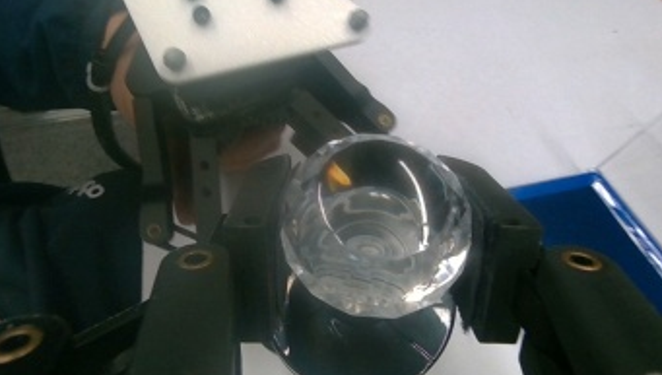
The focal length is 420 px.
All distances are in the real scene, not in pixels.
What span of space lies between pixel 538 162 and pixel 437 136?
7.0 cm

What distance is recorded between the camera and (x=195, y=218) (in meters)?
0.164

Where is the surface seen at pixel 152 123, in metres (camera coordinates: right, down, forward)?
(-0.065, -0.024, 0.153)

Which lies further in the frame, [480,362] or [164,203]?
[480,362]

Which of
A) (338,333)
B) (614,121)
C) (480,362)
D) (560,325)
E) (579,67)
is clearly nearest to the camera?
(560,325)

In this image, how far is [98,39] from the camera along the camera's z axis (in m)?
0.205

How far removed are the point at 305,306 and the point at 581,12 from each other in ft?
1.461

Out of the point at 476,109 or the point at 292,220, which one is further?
the point at 476,109

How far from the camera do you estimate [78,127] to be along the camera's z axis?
1.188 m

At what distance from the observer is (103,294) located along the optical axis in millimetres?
258

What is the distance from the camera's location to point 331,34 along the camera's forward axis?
0.380ft

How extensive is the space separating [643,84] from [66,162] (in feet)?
4.041

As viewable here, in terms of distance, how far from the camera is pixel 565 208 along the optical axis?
0.247 metres

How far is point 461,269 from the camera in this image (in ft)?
0.252

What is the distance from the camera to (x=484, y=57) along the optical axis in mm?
355

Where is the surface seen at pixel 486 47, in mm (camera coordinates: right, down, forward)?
(134, -121, 363)

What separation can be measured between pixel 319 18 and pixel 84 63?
0.166 metres

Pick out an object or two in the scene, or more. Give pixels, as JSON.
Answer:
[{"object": "clear glass lens", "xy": [375, 228]}]
